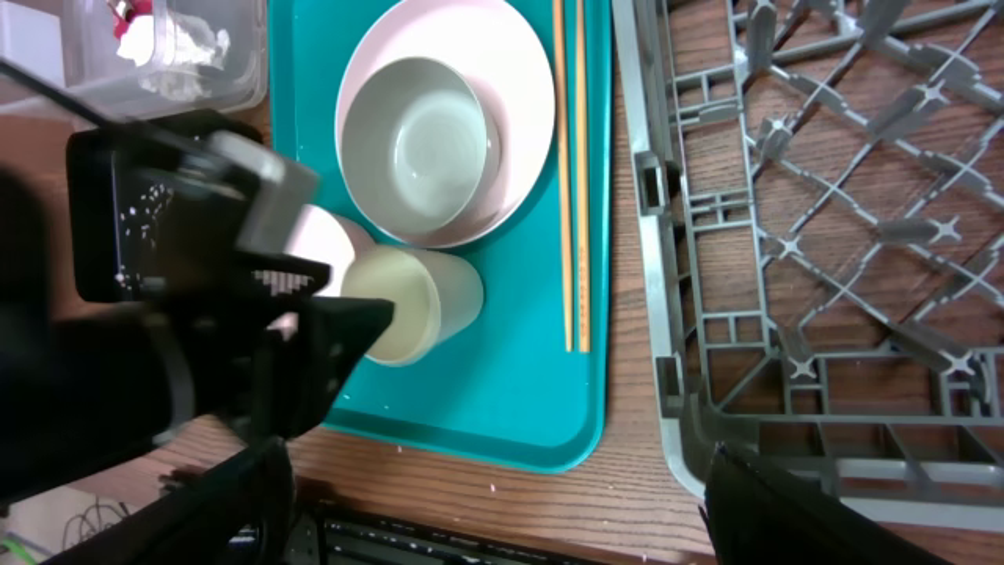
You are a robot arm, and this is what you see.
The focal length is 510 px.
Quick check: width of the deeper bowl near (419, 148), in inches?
About 4.5 in.
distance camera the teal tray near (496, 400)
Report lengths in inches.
About 15.3 in.
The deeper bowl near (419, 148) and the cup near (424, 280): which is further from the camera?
The deeper bowl.
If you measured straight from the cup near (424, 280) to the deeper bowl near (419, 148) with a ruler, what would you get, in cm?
About 13.0 cm.
